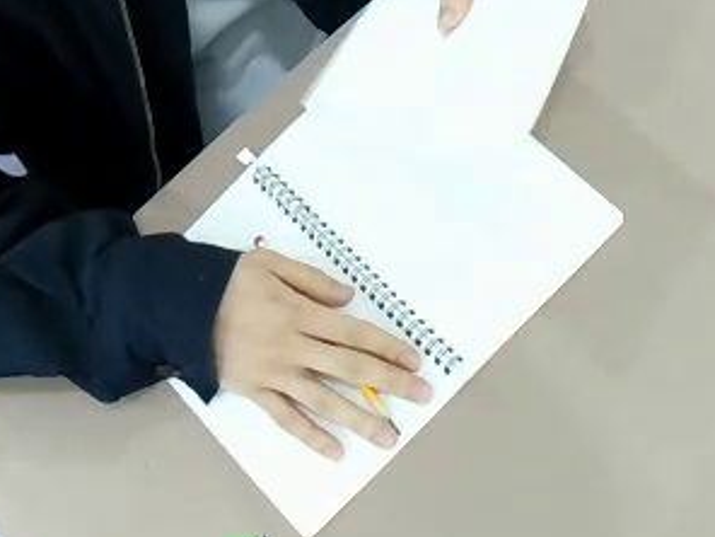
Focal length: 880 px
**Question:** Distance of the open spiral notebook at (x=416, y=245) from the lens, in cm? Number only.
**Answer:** 54.6

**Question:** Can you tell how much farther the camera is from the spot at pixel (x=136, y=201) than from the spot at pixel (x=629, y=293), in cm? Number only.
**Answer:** 20.9

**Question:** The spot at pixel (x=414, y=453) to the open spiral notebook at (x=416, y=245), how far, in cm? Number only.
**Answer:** 12.9

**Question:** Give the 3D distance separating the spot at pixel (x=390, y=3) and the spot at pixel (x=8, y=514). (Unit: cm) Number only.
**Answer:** 44.2

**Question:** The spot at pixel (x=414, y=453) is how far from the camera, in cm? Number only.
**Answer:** 51.5

